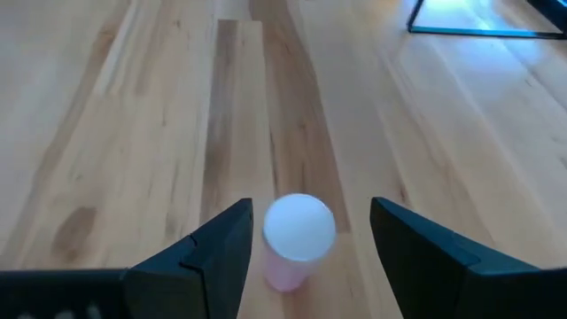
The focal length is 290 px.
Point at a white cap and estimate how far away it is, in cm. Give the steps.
Pixel: (299, 233)
Opposite edges: (263, 228), (335, 228)
Span in pixels = 335 − 263 = 72 px
Actual span ≈ 2.6 cm
Depth = focal length × actual span / span in pixels = 290 × 2.6 / 72 = 10.5 cm
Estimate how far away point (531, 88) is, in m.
0.273
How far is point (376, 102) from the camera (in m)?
0.239
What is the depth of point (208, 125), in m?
0.206
